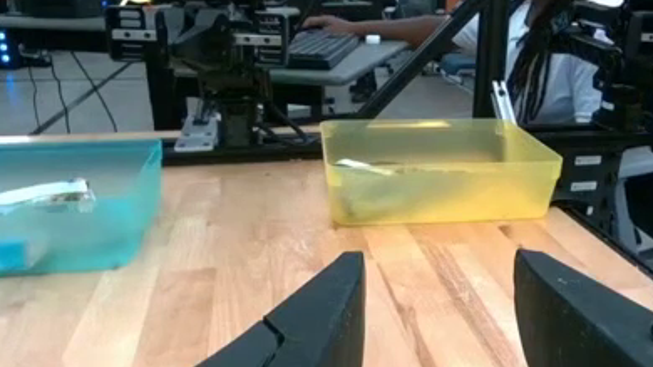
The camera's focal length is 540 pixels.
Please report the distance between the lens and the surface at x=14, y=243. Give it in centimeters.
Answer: 47.7
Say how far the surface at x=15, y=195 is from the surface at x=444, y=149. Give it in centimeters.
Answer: 49.6
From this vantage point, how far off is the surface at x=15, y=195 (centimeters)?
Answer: 58.0
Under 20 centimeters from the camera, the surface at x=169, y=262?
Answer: No
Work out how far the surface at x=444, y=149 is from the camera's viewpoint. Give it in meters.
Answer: 0.723
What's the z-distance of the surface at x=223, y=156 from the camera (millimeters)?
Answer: 745
